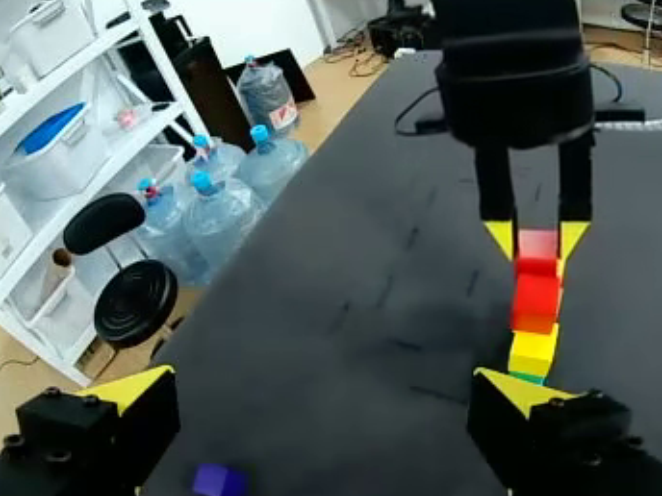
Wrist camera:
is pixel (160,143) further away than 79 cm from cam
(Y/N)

Y

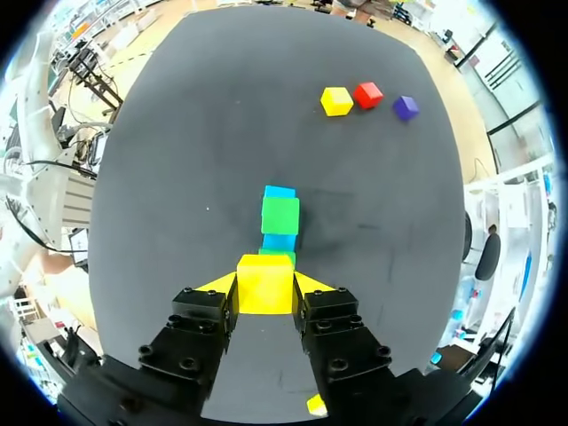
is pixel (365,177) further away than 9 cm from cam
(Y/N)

Y

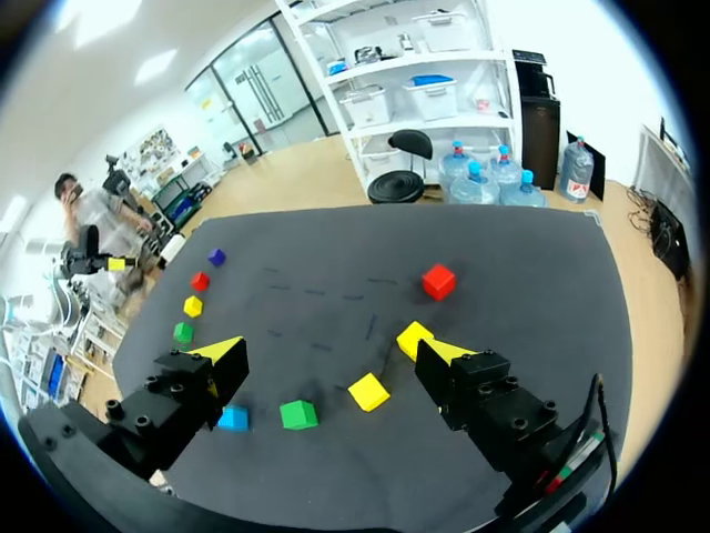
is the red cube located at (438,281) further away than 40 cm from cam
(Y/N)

N

